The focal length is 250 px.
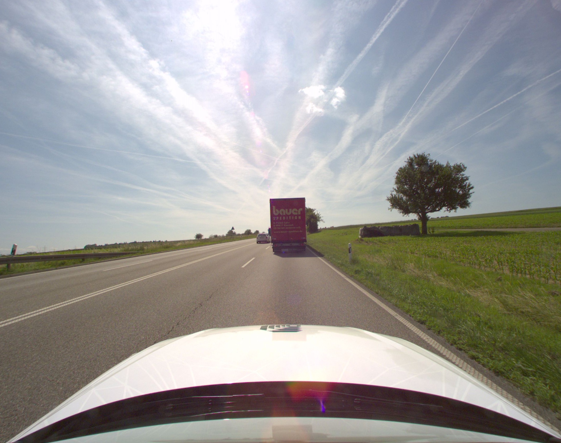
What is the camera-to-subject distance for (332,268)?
10073 millimetres

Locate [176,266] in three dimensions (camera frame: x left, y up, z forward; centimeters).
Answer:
(499, -215, 1180)

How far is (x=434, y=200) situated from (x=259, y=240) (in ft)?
77.2

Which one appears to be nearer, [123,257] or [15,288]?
[15,288]

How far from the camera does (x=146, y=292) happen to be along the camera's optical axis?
21.3 ft

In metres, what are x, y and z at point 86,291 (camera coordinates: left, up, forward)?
(5.46, -1.96, 6.86)

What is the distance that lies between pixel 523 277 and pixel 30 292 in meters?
14.9

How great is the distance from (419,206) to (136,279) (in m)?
35.3

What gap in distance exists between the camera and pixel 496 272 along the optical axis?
867 cm

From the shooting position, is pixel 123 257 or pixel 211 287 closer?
pixel 211 287

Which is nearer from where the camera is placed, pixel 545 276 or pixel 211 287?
pixel 211 287

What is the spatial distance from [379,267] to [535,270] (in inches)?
193

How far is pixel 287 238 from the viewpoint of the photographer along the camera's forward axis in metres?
17.5

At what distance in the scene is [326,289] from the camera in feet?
21.5

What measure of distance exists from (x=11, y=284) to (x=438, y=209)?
41945mm

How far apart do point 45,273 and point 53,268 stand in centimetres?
114

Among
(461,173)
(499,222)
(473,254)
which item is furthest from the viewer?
(499,222)

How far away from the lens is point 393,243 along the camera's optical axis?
2498 cm

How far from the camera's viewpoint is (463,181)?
108 ft

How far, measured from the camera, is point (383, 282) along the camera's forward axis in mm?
6658

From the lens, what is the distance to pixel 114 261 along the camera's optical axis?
632 inches

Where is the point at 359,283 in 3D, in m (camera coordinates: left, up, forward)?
(-2.31, -1.79, 7.23)

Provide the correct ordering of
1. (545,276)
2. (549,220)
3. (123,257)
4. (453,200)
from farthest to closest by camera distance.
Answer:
(549,220) > (453,200) > (123,257) > (545,276)
